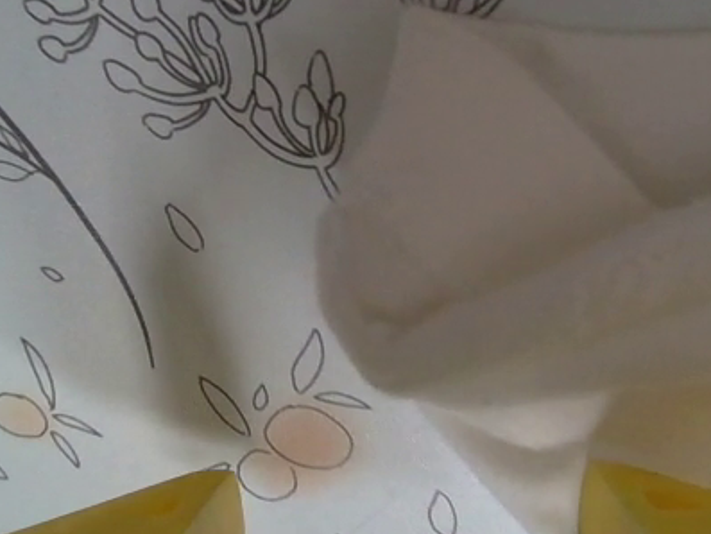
The distance between the camera and the spot at [86, 289] comes out to 9.5 cm.
Along the camera's viewing axis, the spot at [674, 156] is 7.8 cm out.
The estimated depth of the spot at [436, 97] from the camera is 7.8 cm.
The range from the camera to the spot at [86, 325] is 9.7 cm.
The spot at [593, 190] lies at roughly 8.1 cm from the camera.
The depth at the spot at [88, 40] is 8.0 cm.
The spot at [702, 142] has a depth from the camera of 7.7 cm.
distance from the spot at [436, 97] to the spot at [702, 142] is roughly 3.1 cm
